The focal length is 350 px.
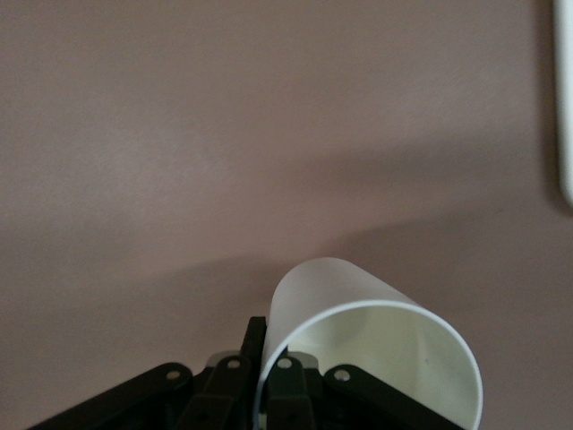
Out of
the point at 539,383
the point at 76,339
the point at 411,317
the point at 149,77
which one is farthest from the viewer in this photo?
the point at 539,383

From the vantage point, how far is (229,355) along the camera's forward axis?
12.5 cm

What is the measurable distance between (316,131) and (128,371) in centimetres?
24.0

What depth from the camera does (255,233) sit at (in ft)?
0.867

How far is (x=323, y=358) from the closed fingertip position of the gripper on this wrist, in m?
0.062

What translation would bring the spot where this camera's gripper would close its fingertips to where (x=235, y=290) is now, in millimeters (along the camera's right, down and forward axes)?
(-32, -6, 106)

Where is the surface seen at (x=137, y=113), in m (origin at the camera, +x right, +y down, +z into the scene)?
(-0.109, -0.076, 0.248)

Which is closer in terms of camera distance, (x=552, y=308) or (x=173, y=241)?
(x=173, y=241)

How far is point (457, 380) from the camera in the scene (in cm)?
14.5

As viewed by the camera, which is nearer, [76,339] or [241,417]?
[241,417]

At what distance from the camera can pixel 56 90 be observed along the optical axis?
0.244 m

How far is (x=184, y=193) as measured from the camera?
25.8 cm

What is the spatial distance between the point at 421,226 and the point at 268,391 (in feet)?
0.664

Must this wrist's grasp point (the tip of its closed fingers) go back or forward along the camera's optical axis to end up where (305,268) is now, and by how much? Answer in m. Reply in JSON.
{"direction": "forward", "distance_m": 0.034}

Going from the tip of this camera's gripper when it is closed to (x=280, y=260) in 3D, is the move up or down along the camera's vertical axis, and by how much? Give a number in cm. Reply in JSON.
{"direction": "up", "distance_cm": 3.0}

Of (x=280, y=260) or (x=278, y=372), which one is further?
(x=280, y=260)

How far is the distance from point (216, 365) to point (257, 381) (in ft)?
0.058

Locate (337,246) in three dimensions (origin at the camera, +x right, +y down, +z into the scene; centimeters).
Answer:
(3.7, 2.2, 26.8)

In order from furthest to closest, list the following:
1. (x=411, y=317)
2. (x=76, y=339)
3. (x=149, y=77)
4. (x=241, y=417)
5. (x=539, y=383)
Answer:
(x=539, y=383) → (x=76, y=339) → (x=149, y=77) → (x=411, y=317) → (x=241, y=417)

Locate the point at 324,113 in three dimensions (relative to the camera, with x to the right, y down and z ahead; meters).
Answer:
(0.026, -0.077, 0.253)

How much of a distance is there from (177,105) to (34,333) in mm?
210

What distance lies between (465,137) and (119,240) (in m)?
0.272

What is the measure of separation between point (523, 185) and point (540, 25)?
116 millimetres

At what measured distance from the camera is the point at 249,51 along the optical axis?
245mm

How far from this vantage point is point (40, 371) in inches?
10.79

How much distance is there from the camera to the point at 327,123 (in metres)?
0.254

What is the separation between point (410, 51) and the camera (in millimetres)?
249
